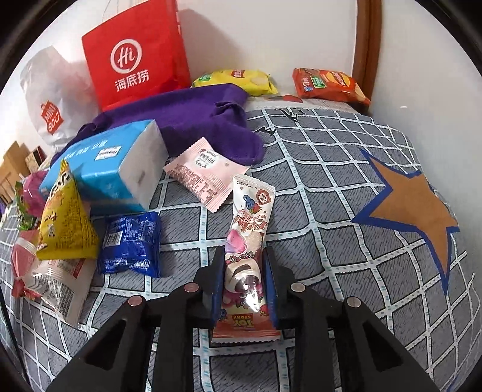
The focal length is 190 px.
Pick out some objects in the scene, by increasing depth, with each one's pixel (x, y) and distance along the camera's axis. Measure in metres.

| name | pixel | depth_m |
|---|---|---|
| white snack packet | [244, 317] | 0.088 |
| blue tissue box | [119, 170] | 0.112 |
| blue snack packet | [132, 242] | 0.114 |
| pink snack packet | [208, 174] | 0.157 |
| purple cloth | [216, 113] | 0.207 |
| yellow snack bag | [255, 83] | 0.329 |
| orange chip bag | [337, 86] | 0.332 |

